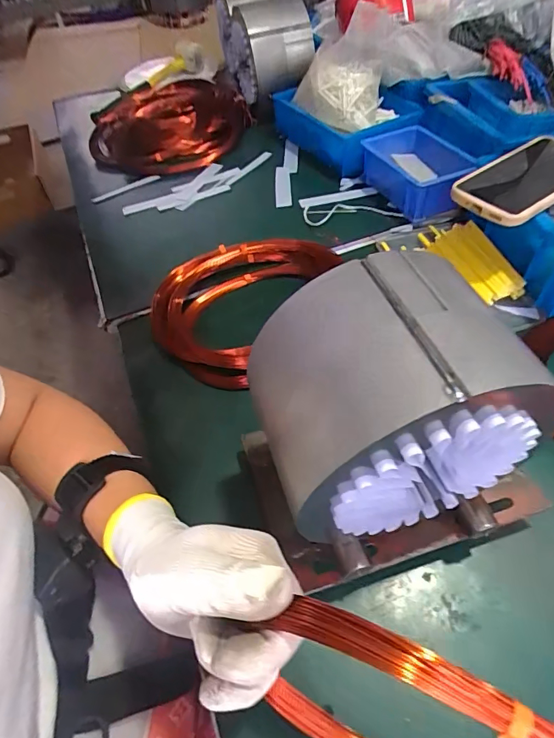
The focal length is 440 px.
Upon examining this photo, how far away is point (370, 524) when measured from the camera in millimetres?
258

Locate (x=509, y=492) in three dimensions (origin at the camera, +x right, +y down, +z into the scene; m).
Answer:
(0.173, 0.092, 0.325)

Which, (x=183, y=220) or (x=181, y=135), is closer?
(x=183, y=220)

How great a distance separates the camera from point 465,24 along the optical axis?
27.14 inches

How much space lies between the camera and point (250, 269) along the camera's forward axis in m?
0.523

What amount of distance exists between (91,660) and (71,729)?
43mm

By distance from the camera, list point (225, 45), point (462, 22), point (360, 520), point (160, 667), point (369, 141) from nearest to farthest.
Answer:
point (360, 520) → point (160, 667) → point (369, 141) → point (462, 22) → point (225, 45)

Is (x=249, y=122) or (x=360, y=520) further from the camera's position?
(x=249, y=122)

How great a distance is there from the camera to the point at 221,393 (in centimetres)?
43.2

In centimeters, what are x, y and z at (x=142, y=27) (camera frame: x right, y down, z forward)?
(-36.4, -92.3, 118.1)

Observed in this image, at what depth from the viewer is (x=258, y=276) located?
0.522 m

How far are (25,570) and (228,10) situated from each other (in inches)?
35.71

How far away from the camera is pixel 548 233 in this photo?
16.48 inches

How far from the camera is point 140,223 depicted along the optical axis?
626 millimetres

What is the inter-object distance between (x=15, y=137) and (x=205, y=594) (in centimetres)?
236.3

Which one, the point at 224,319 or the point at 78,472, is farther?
the point at 224,319

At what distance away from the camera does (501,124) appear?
55.1 centimetres

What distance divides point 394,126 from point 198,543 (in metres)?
0.631

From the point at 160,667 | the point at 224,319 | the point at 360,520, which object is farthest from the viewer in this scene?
the point at 224,319

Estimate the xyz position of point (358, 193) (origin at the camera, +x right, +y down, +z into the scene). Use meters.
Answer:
(0.116, -0.251, 0.623)

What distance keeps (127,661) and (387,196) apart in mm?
614

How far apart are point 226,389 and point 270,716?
26.0 cm

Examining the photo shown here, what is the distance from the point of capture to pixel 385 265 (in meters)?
0.237
